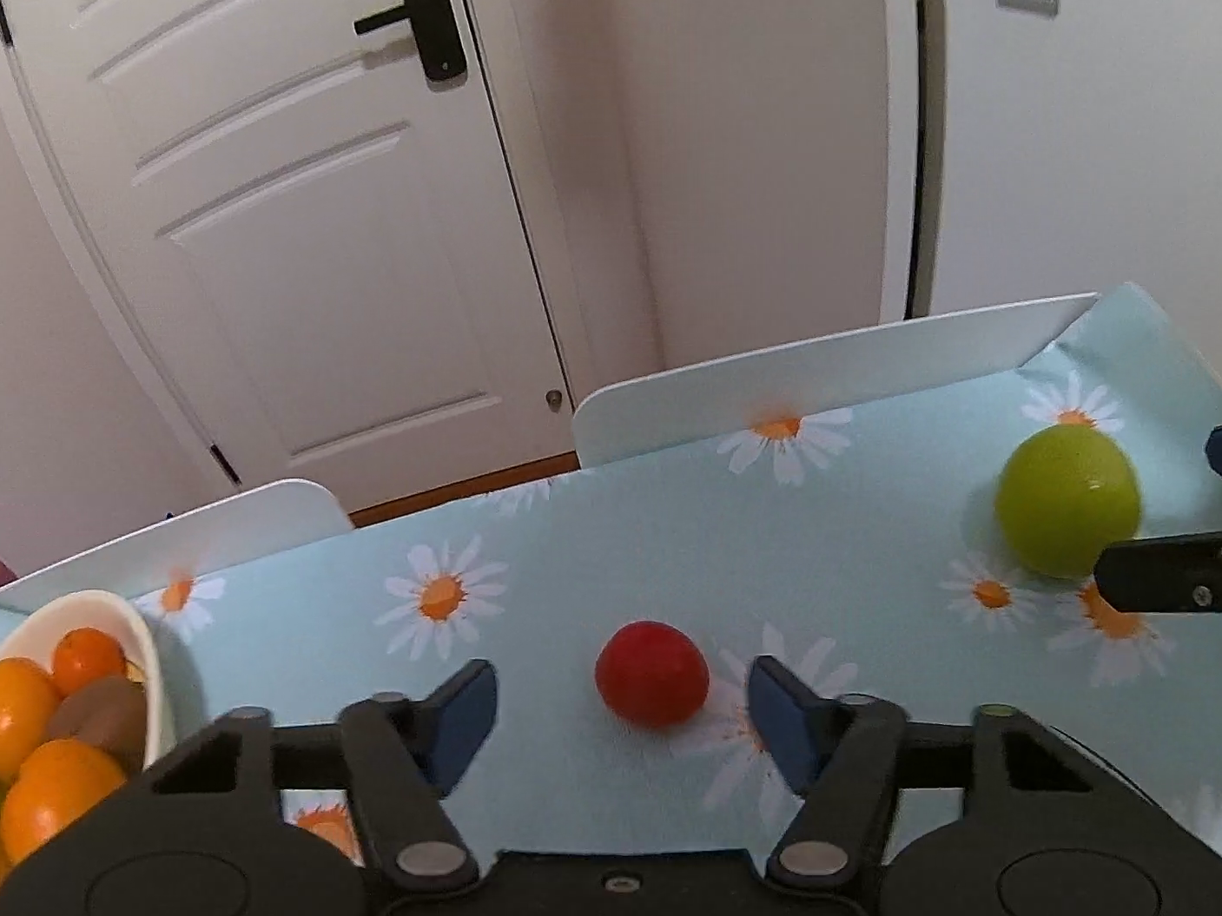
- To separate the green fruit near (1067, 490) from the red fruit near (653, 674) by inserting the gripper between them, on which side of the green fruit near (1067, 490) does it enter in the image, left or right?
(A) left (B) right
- (A)
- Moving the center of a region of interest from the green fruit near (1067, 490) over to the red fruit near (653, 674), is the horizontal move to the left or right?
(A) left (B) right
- (A)
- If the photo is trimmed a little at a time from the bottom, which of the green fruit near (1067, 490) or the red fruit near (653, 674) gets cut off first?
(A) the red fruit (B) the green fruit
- (A)
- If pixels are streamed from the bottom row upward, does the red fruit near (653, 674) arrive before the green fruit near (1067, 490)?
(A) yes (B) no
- (A)
